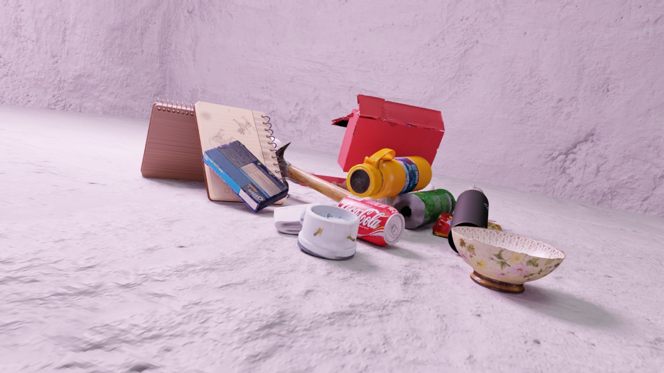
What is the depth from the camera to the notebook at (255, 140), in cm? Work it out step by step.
Edge pixels: (238, 108), (238, 201)
Actual size parallel to the image plane ≈ 18.7 cm
Apparent size = 201 - 108 = 93 px
Focal length ≈ 480 px
Depth = focal length * actual size / apparent size = 480 * 18.7 / 93 = 96.5 cm
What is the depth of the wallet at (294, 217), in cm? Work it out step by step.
Edge pixels: (276, 228), (316, 204)
Actual size parallel to the image plane ≈ 7.6 cm
Apparent size = sqrt((316 - 276)^2 + (228 - 204)^2) = 47 px
Depth = focal length * actual size / apparent size = 480 * 7.6 / 47 = 77.6 cm
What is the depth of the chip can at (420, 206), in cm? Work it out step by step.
Edge pixels: (400, 213), (452, 195)
Actual size parallel to the image plane ≈ 11.9 cm
Apparent size = sqrt((452 - 400)^2 + (213 - 195)^2) = 55 px
Depth = focal length * actual size / apparent size = 480 * 11.9 / 55 = 103.9 cm
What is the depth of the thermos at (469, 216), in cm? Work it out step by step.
Edge pixels: (474, 186), (458, 253)
Actual size parallel to the image plane ≈ 12.6 cm
Apparent size = sqrt((474 - 458)^2 + (253 - 186)^2) = 69 px
Depth = focal length * actual size / apparent size = 480 * 12.6 / 69 = 87.7 cm
